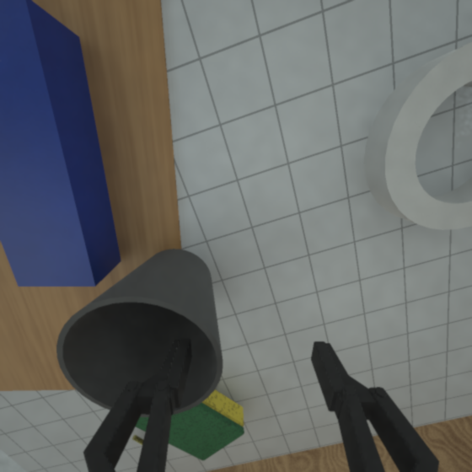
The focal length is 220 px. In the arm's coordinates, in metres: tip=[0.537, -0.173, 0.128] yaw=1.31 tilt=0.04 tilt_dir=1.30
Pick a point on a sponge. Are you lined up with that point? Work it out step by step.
Sponge: pixel (205, 426)
Going straight down, the gripper lands at: (245, 290)
Error right in the image ~ -0.038 m
Error up in the image ~ -0.143 m
Image right, in the arm's axes = (cos(yaw), sin(yaw)) = (cos(1.31), sin(1.31)) = (0.258, 0.966)
Image up, in the arm's axes = (-sin(yaw), cos(yaw)) = (-0.966, 0.258)
Move = error right * image right + error up * image up = -0.038 * (0.258, 0.966) + (-0.143) * (-0.966, 0.258) = (0.128, -0.074) m
Goal = tip + move = (0.537, -0.173) + (0.128, -0.074) = (0.665, -0.247) m
Length of the move = sqrt(0.128**2 + (-0.074)**2) = 0.148 m
Lined up (within 0.02 m)? 0.148 >= 0.02, so no
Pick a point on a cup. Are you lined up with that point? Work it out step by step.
Cup: pixel (145, 331)
Going straight down, the gripper lands at: (245, 290)
Error right in the image ~ -0.080 m
Error up in the image ~ -0.012 m
Image right, in the arm's axes = (cos(yaw), sin(yaw)) = (cos(1.31), sin(1.31)) = (0.258, 0.966)
Image up, in the arm's axes = (-sin(yaw), cos(yaw)) = (-0.966, 0.258)
Move = error right * image right + error up * image up = -0.080 * (0.258, 0.966) + (-0.012) * (-0.966, 0.258) = (-0.009, -0.080) m
Goal = tip + move = (0.537, -0.173) + (-0.009, -0.080) = (0.528, -0.253) m
Length of the move = sqrt((-0.009)**2 + (-0.080)**2) = 0.081 m
Lined up (within 0.02 m)? 0.081 >= 0.02, so no
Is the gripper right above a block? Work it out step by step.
Block: pixel (50, 156)
Going straight down, the gripper lands at: (245, 290)
Error right in the image ~ -0.114 m
Error up in the image ~ 0.116 m
Image right, in the arm's axes = (cos(yaw), sin(yaw)) = (cos(1.31), sin(1.31)) = (0.258, 0.966)
Image up, in the arm's axes = (-sin(yaw), cos(yaw)) = (-0.966, 0.258)
Move = error right * image right + error up * image up = -0.114 * (0.258, 0.966) + 0.116 * (-0.966, 0.258) = (-0.141, -0.080) m
Goal = tip + move = (0.537, -0.173) + (-0.141, -0.080) = (0.396, -0.253) m
Length of the move = sqrt((-0.141)**2 + (-0.080)**2) = 0.162 m
Lined up (within 0.02 m)? 0.162 >= 0.02, so no
